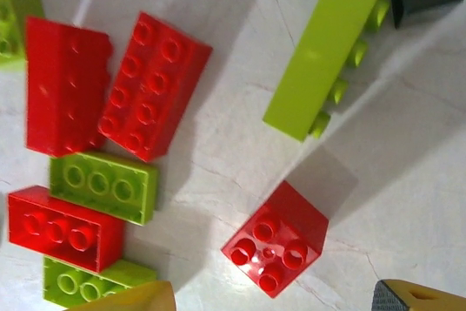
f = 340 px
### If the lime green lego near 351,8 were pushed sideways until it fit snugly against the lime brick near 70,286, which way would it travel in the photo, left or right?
Left.

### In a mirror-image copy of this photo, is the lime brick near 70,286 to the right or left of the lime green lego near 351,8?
Right.

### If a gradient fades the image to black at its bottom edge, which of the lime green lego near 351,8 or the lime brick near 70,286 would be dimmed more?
The lime brick.

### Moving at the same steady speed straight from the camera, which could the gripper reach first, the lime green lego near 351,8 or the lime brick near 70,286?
The lime green lego.

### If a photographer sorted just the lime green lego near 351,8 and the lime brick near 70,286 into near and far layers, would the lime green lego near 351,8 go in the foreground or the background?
The foreground.

